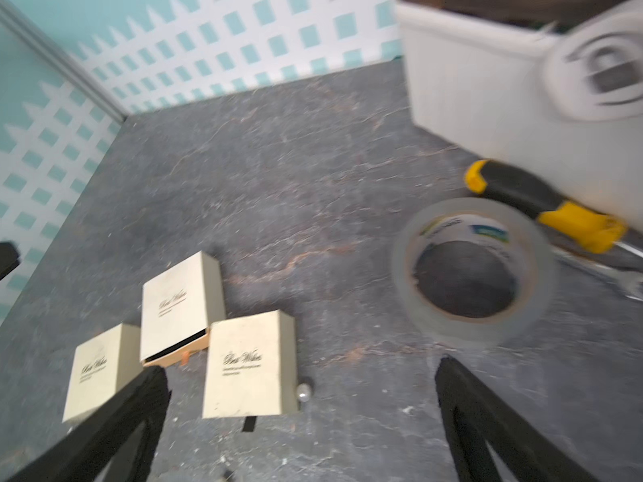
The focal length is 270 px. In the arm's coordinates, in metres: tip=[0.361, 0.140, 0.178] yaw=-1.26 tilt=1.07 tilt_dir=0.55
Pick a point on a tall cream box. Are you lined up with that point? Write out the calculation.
Tall cream box: at (106, 358)
Where the gripper would land if lowered vertically: (376, 402)
Offset right in the picture ~ -0.308 m
Offset up in the picture ~ 0.043 m
Picture right, in the arm's axes = (cos(yaw), sin(yaw)) = (cos(-1.26), sin(-1.26)) = (0.306, -0.952)
Picture up, in the arm's axes = (-sin(yaw), cos(yaw)) = (0.952, 0.306)
Move = offset right * picture right + offset up * picture up = -0.308 * (0.306, -0.952) + 0.043 * (0.952, 0.306) = (-0.053, 0.306) m
New position = tip + move = (0.361, 0.140) + (-0.053, 0.306) = (0.308, 0.446) m
Distance to move = sqrt((-0.053)**2 + 0.306**2) = 0.311 m
Lined up (within 0.02 m)? 0.311 >= 0.02, so no
